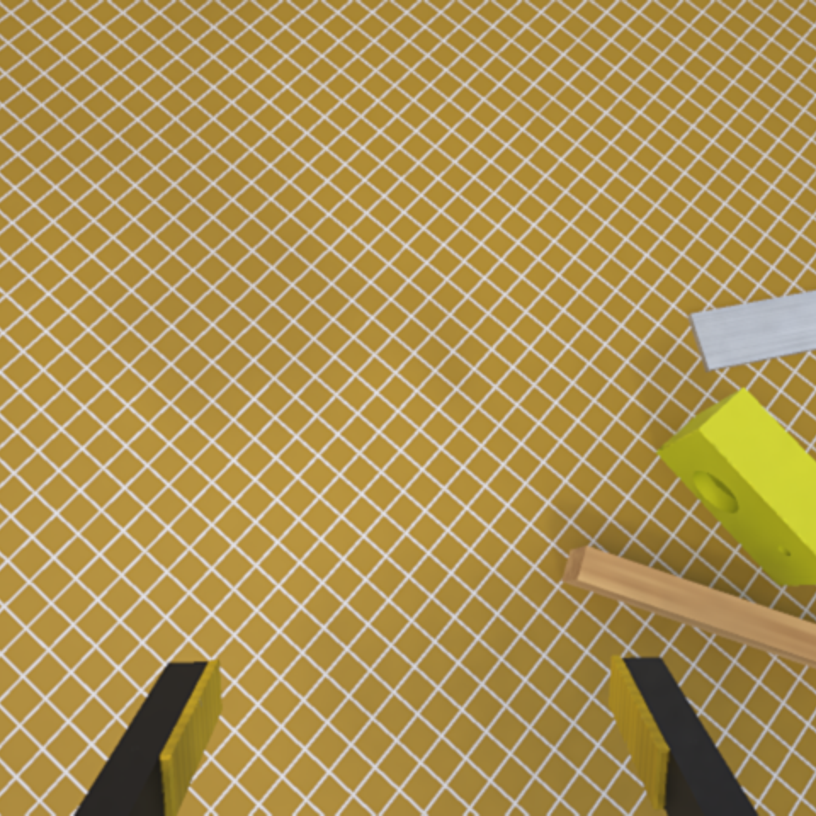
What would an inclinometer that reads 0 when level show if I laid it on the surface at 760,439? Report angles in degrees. 0
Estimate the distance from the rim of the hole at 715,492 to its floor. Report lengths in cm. 0.7
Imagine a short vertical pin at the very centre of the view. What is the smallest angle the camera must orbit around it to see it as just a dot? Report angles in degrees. 15
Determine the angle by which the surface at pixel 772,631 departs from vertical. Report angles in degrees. 90
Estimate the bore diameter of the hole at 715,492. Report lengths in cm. 1.9
